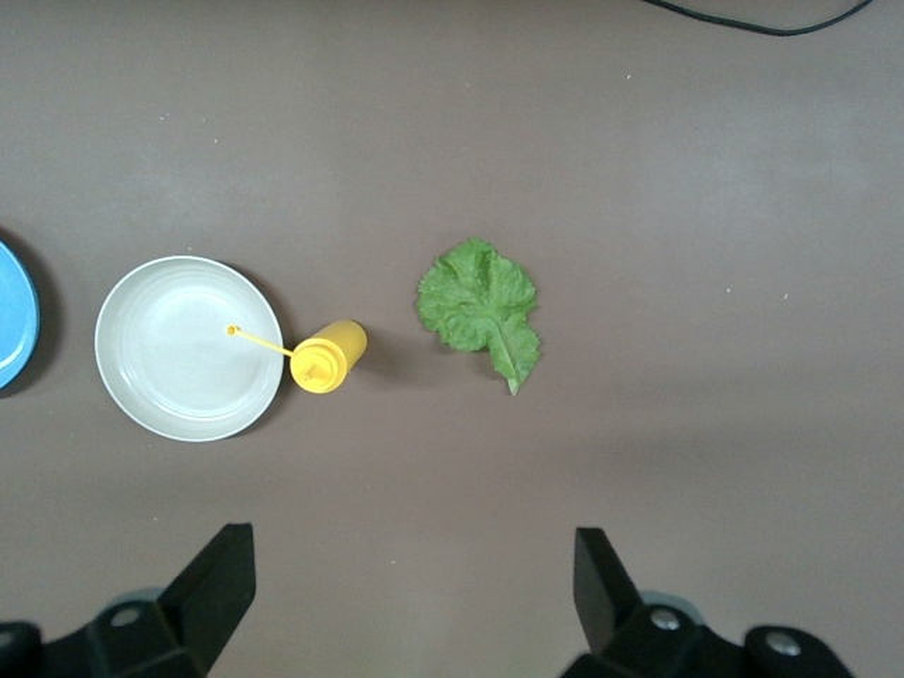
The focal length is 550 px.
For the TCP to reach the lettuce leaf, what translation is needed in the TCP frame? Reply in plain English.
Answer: The lettuce leaf is 3.6 cm right, 5.9 cm up and 41.9 cm forward.
